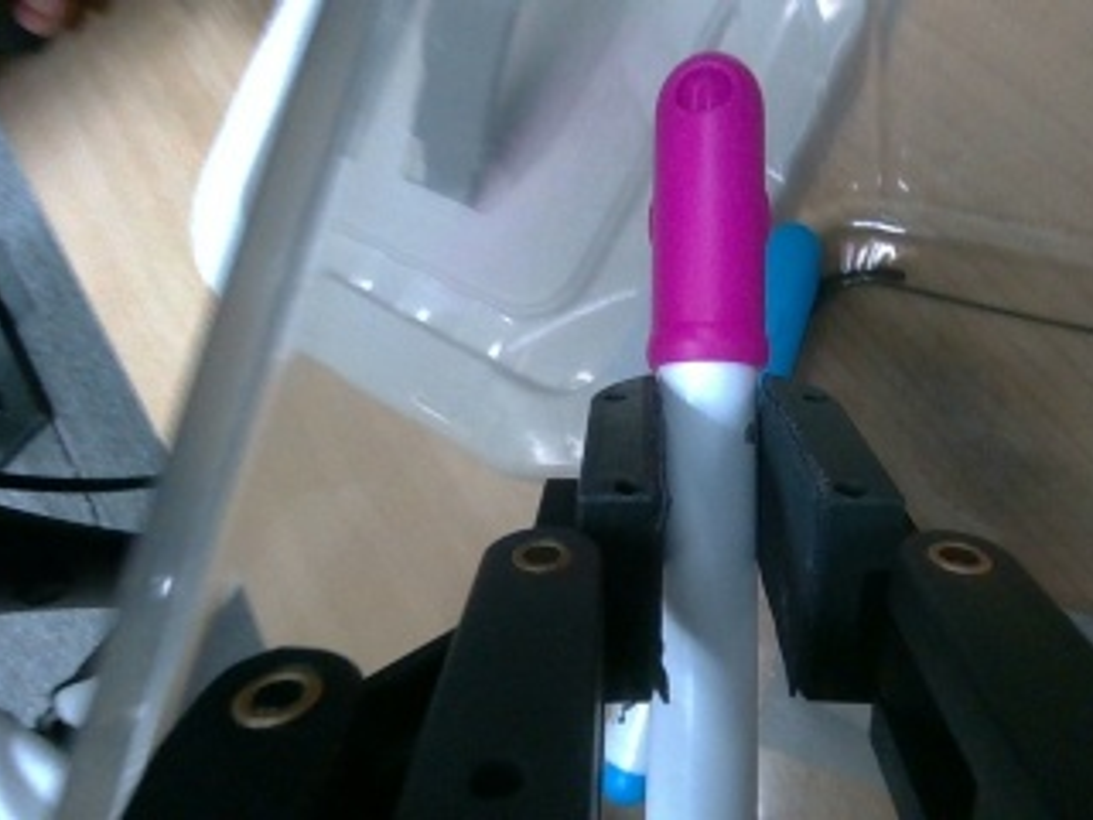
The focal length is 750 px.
Give the depth of the magenta cap at (708, 220) relative to the camera. Give it in cm. Tell me briefly. -> The z-distance from the camera to the magenta cap at (708, 220) is 10 cm.
Give the depth of the blue-capped marker at (790, 292) relative to the camera. Give it in cm. Tell me briefly. -> The z-distance from the camera to the blue-capped marker at (790, 292) is 17 cm.
how long the magenta cap at (708, 220) in real life
Give it in cm. Tell me briefly. -> The real-world length of the magenta cap at (708, 220) comes to approximately 4 cm.
Could a parallel gripper set to 3 cm close around the magenta cap at (708, 220)? Return a boolean. -> true
